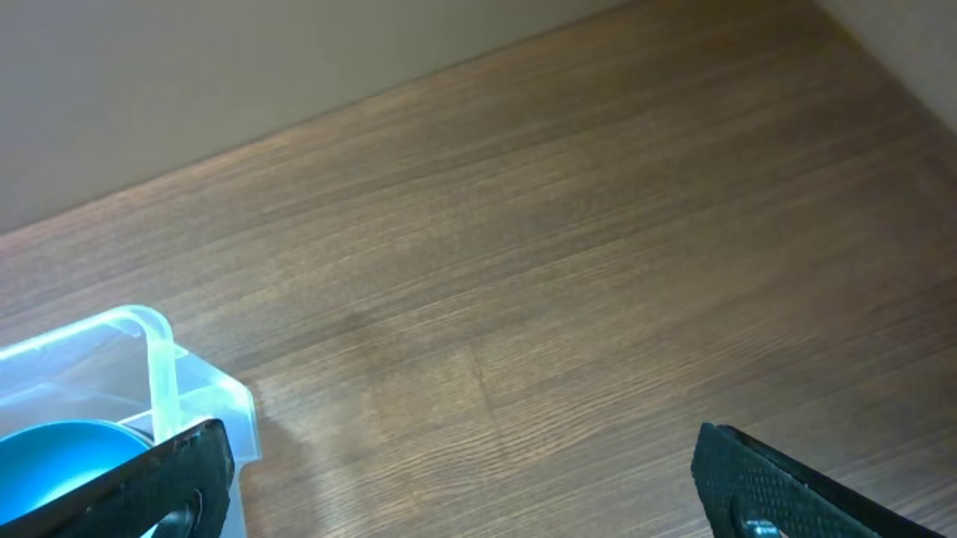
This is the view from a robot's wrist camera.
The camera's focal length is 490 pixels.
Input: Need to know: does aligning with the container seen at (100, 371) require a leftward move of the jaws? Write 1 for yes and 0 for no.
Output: 1
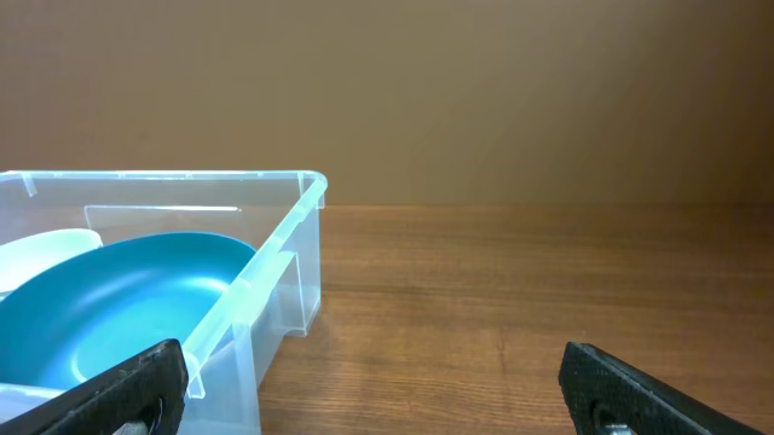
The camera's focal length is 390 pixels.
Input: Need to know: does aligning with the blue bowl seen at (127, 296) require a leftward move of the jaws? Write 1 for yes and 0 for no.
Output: 1
